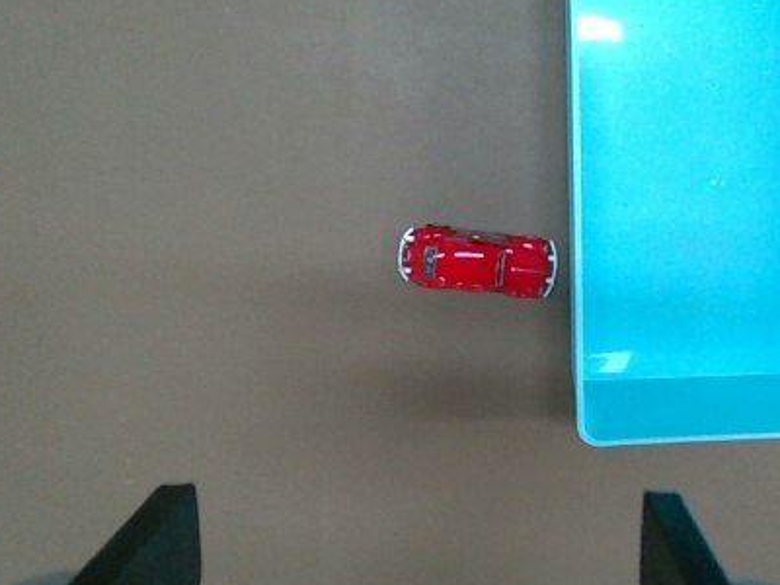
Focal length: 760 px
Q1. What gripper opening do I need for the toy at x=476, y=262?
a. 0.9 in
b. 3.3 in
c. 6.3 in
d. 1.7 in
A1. d

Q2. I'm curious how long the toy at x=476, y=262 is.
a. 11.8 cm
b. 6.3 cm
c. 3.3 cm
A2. a

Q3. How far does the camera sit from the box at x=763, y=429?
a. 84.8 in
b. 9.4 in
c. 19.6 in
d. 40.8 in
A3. c

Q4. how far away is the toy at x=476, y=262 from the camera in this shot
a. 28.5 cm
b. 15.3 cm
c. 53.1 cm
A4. c

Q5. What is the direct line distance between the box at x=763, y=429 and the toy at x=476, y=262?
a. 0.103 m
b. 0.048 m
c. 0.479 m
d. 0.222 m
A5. d

